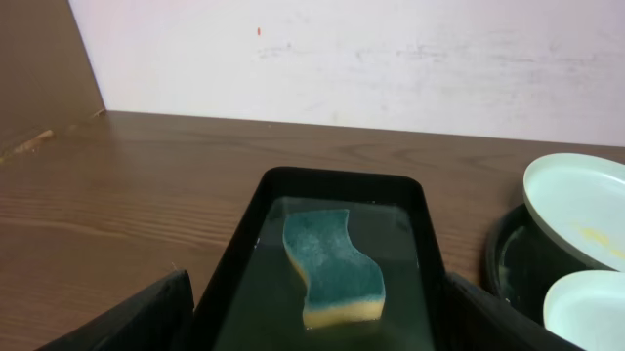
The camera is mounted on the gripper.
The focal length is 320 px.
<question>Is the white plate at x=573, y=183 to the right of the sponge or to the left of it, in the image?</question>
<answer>right</answer>
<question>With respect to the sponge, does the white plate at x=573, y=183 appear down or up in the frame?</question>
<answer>up</answer>
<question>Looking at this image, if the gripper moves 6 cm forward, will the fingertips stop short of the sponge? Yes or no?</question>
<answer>yes</answer>
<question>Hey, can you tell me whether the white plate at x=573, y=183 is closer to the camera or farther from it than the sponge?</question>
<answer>farther</answer>
